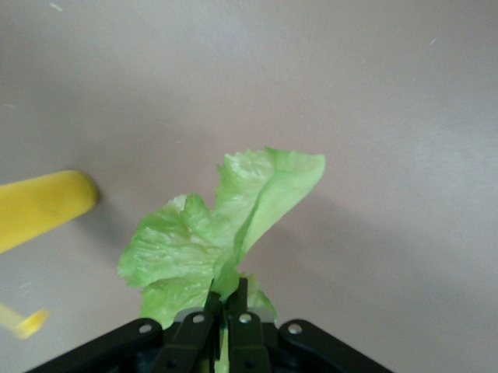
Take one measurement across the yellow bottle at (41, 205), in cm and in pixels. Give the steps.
Actual span ≈ 4.4 cm
Opposite edges: (29, 180), (52, 227)
Span in pixels = √((52 - 29)² + (227 - 180)²) = 52 px
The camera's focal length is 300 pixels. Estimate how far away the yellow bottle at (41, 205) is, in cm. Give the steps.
Depth = focal length × actual span / span in pixels = 300 × 4.4 / 52 = 25.4 cm
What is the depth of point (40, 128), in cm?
30.7
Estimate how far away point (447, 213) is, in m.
0.279
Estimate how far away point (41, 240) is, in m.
0.337
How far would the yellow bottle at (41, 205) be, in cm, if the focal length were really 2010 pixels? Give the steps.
Depth = focal length × actual span / span in pixels = 2010 × 4.4 / 52 = 170.1 cm
